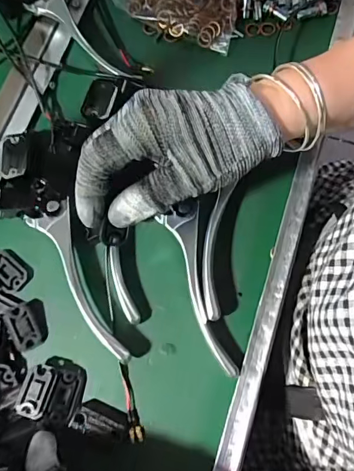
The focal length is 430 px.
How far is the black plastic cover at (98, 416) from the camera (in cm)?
32.4
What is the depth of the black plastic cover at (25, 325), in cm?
34.6
